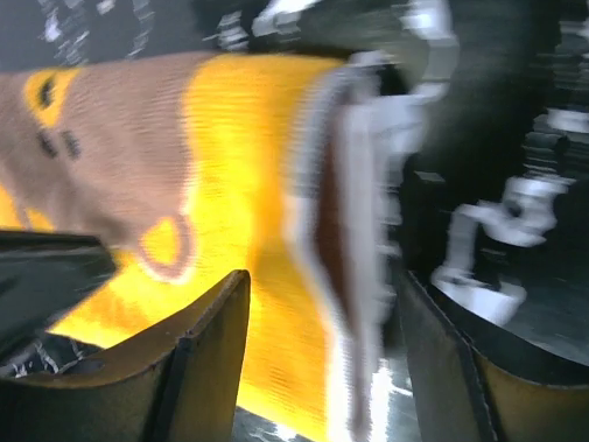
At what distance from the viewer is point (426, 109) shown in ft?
0.41

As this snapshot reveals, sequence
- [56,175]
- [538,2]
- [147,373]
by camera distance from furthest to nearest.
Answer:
1. [56,175]
2. [538,2]
3. [147,373]

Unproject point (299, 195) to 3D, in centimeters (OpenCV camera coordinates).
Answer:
(0.1, -0.7, 11.9)

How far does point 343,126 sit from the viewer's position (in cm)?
11.7

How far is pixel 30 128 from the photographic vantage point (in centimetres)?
18.9

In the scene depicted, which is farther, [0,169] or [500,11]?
[0,169]

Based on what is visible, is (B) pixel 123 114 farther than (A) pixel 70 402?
Yes

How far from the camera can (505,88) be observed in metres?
0.11

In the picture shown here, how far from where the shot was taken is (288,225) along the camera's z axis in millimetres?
129

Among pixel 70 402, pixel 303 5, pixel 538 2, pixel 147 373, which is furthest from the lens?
pixel 303 5

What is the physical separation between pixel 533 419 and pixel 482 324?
44 millimetres

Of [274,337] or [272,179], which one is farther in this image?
[274,337]

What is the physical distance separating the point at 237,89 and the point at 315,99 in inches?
1.04

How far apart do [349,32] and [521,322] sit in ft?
0.33

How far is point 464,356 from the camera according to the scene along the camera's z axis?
0.260 ft

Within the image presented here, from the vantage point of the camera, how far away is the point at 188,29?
6.26 inches

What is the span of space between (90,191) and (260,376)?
98mm

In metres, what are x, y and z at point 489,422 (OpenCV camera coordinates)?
(0.029, 0.030, 0.066)

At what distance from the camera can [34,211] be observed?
0.22 m

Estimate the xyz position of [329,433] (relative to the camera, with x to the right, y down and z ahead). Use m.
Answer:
(0.012, 0.071, 0.152)

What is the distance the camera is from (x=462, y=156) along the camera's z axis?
12.4 centimetres

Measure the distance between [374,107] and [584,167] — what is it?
0.189 feet

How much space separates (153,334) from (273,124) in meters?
0.06
